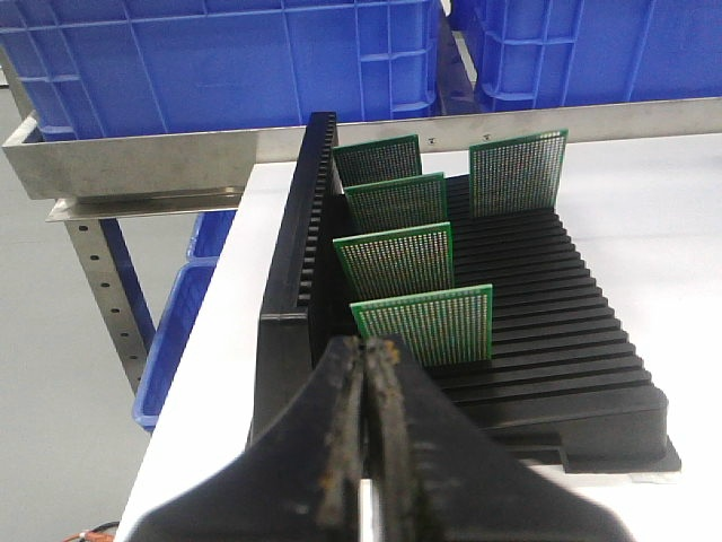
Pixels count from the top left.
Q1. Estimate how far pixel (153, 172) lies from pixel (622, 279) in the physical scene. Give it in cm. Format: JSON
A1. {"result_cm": 46.0}

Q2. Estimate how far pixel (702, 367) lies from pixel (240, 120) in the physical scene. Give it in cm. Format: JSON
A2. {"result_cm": 45.0}

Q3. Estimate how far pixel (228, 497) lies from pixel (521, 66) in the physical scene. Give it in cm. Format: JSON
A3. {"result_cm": 54.5}

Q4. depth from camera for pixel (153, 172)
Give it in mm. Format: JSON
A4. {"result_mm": 588}

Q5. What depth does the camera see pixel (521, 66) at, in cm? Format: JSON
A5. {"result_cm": 53.8}

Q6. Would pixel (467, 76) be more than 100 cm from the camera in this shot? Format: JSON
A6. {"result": false}

